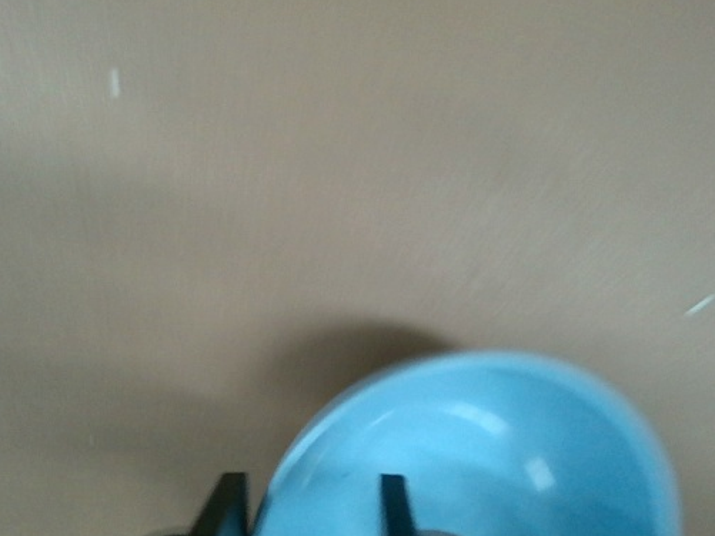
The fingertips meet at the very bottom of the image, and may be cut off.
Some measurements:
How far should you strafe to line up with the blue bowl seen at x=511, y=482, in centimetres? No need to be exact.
From here, 7 cm right.

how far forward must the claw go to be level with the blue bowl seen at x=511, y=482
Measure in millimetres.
Looks like 24 mm.

